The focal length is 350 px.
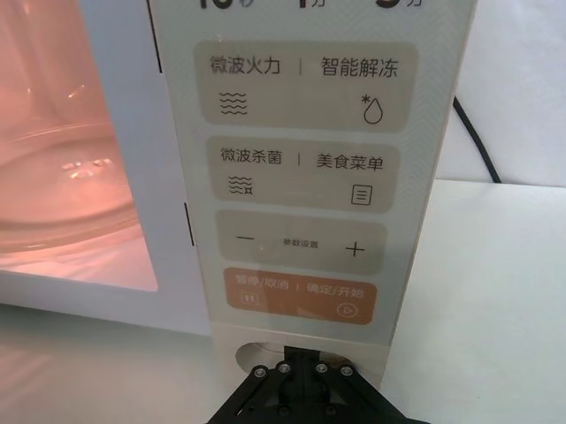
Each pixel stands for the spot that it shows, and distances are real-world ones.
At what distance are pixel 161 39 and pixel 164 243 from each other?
7.7 cm

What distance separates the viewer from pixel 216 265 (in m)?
0.136

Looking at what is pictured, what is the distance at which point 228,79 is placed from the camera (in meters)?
0.096

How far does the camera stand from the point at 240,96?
0.098 metres

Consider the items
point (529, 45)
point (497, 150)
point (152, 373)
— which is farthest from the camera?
point (497, 150)

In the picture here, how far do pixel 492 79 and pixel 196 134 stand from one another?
1.155 ft

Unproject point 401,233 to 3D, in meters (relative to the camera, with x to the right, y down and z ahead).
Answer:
(0.037, 0.005, 0.113)

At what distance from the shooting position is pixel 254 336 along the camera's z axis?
155 millimetres

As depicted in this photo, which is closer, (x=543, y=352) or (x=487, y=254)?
(x=543, y=352)

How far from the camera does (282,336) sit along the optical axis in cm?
15.2

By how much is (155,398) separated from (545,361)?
0.762ft

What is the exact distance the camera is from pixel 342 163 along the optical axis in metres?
0.104

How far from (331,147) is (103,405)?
0.629ft

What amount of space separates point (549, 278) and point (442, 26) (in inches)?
10.71

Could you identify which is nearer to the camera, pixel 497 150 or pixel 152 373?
pixel 152 373

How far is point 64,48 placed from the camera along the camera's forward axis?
0.394m

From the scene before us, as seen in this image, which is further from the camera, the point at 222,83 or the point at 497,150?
the point at 497,150

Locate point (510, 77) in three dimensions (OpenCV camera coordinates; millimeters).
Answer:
(222, -139, 341)

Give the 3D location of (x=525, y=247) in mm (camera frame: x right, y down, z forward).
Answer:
(211, 27, 304)

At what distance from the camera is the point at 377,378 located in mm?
165

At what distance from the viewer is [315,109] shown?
9.7 cm

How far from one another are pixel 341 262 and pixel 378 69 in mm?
65

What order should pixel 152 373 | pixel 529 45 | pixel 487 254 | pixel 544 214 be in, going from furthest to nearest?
pixel 544 214 → pixel 529 45 → pixel 487 254 → pixel 152 373
